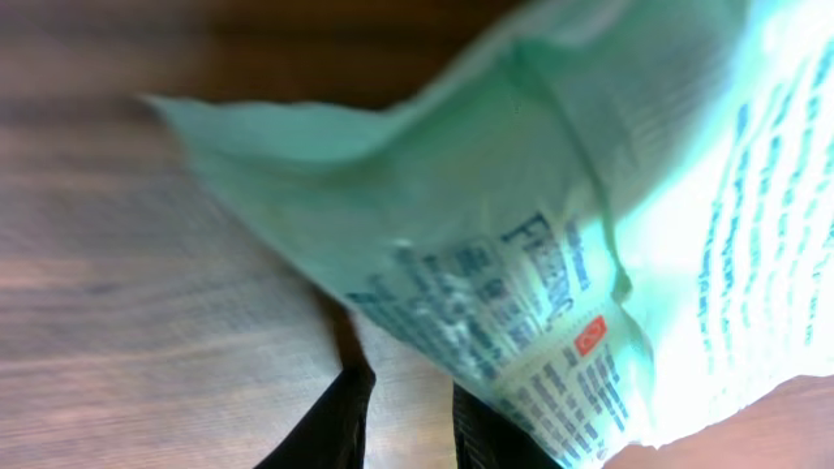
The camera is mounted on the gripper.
the pale green plastic wipes packet from gripper fingertips: 5.2 cm
